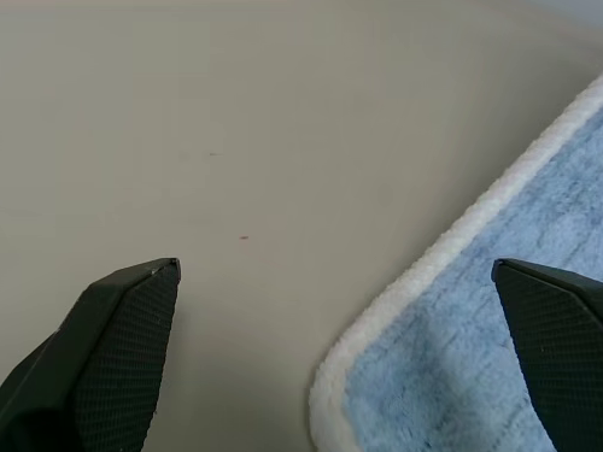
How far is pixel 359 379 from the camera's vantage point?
0.122 meters

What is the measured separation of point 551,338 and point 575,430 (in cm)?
1.5

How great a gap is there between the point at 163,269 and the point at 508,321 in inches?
2.83

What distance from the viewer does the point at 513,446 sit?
0.115 metres

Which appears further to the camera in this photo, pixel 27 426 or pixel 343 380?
pixel 343 380

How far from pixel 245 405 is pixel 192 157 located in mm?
119

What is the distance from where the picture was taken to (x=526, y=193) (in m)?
0.167

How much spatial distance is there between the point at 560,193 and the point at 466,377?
8.2cm

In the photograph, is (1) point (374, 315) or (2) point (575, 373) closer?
(2) point (575, 373)

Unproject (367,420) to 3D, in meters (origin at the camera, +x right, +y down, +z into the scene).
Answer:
(0.016, 0.047, 0.115)

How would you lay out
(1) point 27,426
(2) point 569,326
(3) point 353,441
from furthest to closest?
(3) point 353,441 → (2) point 569,326 → (1) point 27,426

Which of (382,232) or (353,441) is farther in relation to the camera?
(382,232)

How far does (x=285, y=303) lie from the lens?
0.145 m

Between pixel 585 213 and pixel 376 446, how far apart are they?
0.112 meters

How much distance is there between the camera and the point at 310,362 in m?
0.129

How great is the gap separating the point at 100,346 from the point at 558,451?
76mm

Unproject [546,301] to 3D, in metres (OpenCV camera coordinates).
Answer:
(0.043, 0.014, 0.085)

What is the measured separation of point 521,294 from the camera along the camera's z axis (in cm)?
9.4

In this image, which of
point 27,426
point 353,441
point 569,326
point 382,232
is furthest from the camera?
point 382,232

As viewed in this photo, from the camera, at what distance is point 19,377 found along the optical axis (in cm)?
6.1

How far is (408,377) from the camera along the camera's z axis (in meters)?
0.125

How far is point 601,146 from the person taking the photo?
17.9 centimetres

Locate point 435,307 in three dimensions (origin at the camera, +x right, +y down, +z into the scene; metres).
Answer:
(0.039, 0.024, 0.140)
